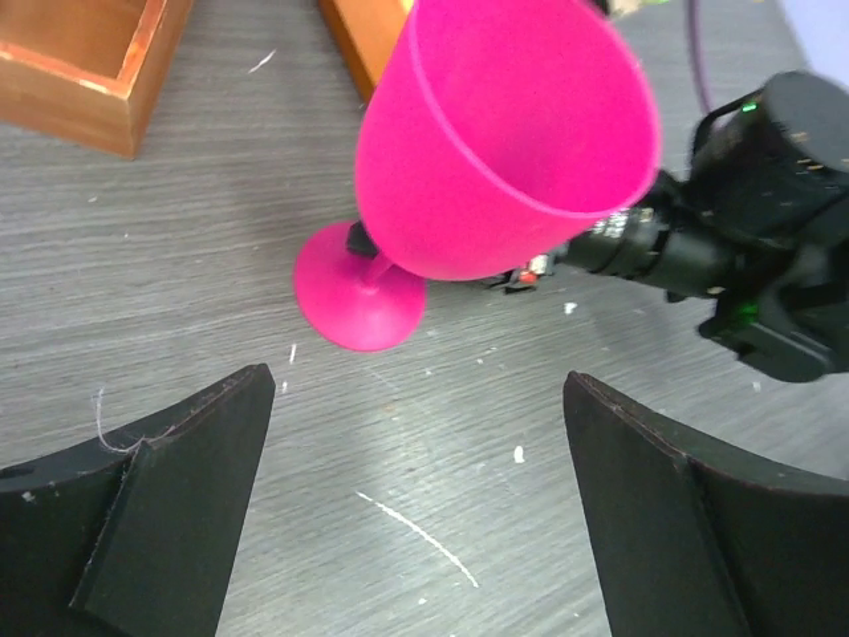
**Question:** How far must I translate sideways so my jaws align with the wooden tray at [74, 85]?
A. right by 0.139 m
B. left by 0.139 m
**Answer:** B.

